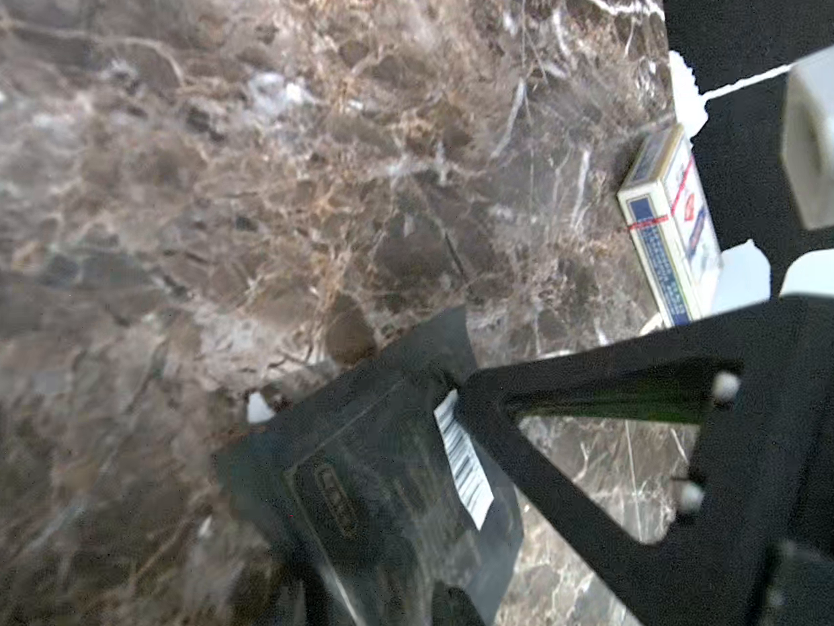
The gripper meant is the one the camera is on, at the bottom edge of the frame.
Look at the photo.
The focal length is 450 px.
Report the horizontal and vertical correction that brings the gripper in line with the black sachet at (x=384, y=504). Give it in centimeters.
Answer: To point right at the black sachet at (x=384, y=504), I need to shift 0.4 centimetres to the right and 1.0 centimetres up.
How much reach is still needed along the approach axis to get level with the black sachet at (x=384, y=504) in centimeters?
Answer: The fingertips would draw level with the black sachet at (x=384, y=504) after a forward move of 1.8 centimetres.
